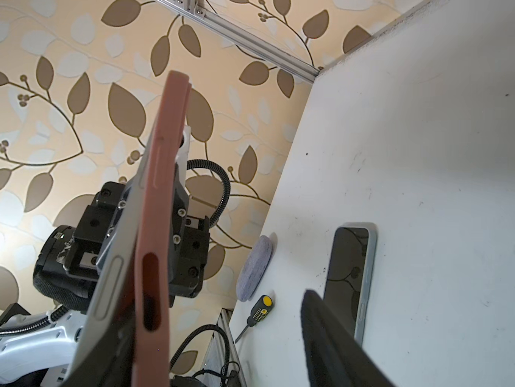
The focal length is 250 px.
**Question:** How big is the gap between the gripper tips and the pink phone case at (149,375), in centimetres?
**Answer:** 3.3 cm

